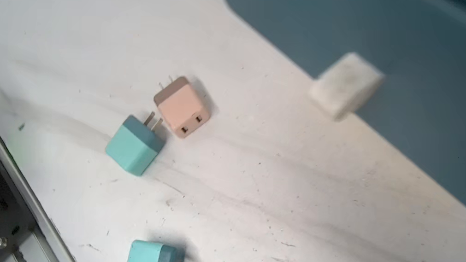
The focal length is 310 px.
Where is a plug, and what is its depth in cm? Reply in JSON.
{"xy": [134, 146], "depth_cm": 31.2}
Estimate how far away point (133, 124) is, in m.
0.318
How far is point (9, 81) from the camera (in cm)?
40.1
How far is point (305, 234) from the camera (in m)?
0.283
